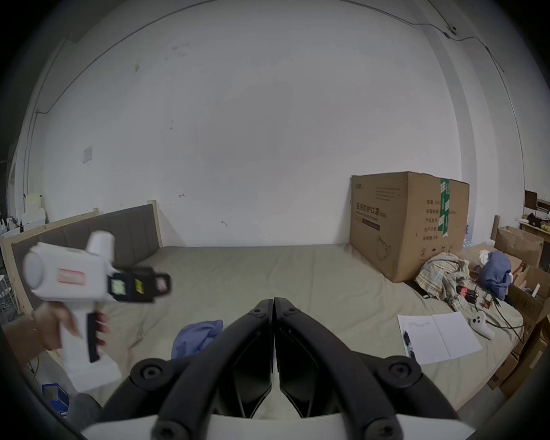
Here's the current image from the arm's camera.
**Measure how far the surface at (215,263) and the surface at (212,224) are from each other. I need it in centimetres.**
I get 39.1 cm.

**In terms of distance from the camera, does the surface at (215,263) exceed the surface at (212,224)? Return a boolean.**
False

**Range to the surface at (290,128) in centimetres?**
Around 110.9 cm.

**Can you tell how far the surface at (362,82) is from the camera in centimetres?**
I'd estimate 98.5 cm.

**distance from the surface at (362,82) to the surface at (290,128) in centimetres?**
Roughly 74.6 cm.

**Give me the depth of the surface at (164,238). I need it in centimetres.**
It's 128.2 cm away.

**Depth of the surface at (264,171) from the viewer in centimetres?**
117.7 cm, roughly.

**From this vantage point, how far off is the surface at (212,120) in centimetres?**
About 110.5 cm.

